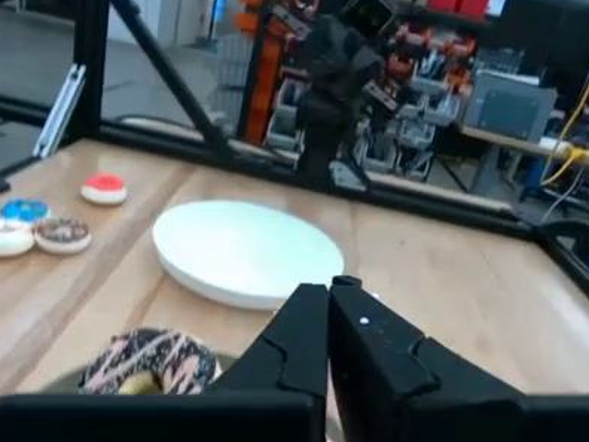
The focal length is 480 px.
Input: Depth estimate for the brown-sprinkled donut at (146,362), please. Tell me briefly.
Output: Measured from the camera, the brown-sprinkled donut at (146,362) is 26.9 centimeters away.
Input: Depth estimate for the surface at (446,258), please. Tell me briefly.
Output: Measured from the camera, the surface at (446,258) is 61.2 centimeters away.
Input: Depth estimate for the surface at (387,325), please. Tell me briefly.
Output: Measured from the camera, the surface at (387,325) is 8.0 centimeters away.
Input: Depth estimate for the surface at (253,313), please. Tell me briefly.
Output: Measured from the camera, the surface at (253,313) is 40.9 centimeters away.
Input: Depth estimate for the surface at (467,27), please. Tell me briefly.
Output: Measured from the camera, the surface at (467,27) is 208.6 centimeters away.
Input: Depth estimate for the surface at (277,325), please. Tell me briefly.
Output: Measured from the camera, the surface at (277,325) is 8.0 centimeters away.
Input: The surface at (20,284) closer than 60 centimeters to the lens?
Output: yep
